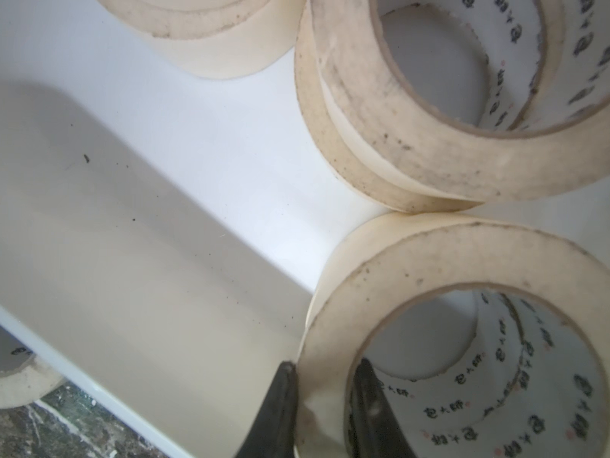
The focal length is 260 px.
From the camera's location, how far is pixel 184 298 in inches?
5.93

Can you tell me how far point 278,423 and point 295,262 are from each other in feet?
0.311

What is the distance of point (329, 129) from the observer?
0.103 meters

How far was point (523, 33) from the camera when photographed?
0.096 metres

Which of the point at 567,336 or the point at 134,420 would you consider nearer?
the point at 567,336

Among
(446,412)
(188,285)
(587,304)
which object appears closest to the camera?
(587,304)

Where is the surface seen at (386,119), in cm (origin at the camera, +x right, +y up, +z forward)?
(2.2, 2.8, 6.9)

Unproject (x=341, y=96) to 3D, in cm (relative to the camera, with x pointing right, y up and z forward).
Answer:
(1.0, 3.4, 7.0)

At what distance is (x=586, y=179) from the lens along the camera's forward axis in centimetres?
6.4

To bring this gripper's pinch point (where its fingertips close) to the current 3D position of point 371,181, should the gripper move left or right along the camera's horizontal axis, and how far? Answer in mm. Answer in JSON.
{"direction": "right", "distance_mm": 20}

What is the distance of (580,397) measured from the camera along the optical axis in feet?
0.254

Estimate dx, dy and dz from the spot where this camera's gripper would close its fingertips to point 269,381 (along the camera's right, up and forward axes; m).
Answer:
(-0.026, -0.025, 0.044)

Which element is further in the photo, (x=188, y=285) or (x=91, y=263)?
(x=188, y=285)

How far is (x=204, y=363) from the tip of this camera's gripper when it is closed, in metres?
0.065

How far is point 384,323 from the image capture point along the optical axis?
77 mm

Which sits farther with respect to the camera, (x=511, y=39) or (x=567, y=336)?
(x=511, y=39)

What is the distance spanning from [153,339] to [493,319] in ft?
0.548

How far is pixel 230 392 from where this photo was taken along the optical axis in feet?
0.402

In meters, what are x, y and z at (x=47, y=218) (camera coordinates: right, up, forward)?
(-0.129, 0.005, 0.140)

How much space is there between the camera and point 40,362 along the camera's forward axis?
15.0 centimetres

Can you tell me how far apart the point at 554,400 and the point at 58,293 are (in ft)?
0.651

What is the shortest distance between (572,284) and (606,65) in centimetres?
6.1

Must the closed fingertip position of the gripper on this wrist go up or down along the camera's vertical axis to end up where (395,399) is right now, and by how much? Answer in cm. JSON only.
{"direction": "down", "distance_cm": 3.6}

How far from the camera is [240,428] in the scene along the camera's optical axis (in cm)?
11.3

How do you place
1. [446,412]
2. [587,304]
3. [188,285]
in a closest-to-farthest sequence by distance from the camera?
[587,304], [446,412], [188,285]

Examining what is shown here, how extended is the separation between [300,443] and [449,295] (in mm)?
110
